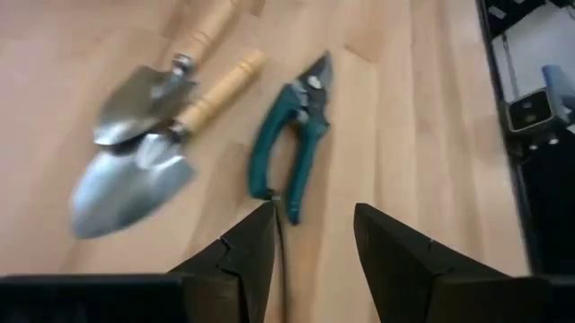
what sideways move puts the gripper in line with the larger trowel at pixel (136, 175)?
10 centimeters left
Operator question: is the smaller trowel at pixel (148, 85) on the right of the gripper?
no
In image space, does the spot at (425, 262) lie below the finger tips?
yes
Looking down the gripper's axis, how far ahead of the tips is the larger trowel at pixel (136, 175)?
6 centimeters
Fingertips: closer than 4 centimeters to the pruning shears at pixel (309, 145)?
no
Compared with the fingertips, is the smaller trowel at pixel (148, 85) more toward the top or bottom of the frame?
top
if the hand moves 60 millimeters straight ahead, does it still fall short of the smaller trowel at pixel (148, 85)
yes
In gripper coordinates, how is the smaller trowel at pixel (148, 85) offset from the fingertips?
10 centimeters left, 4 centimeters up and 10 centimeters forward
